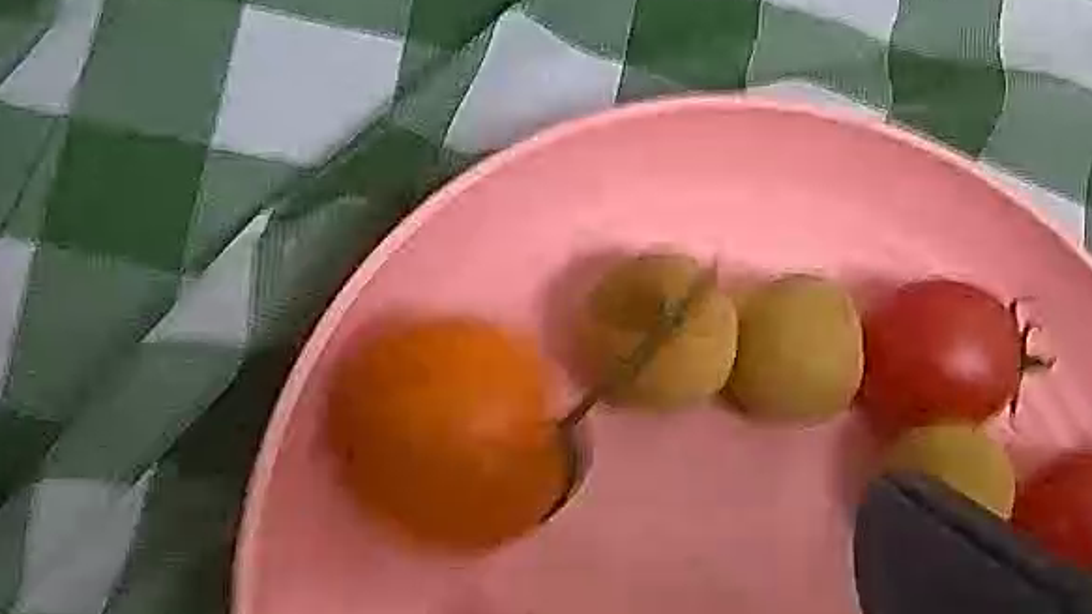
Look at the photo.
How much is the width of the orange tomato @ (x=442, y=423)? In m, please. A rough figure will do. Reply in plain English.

Maybe 0.03 m.

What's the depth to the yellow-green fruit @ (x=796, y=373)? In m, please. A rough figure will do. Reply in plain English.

0.24 m or so.

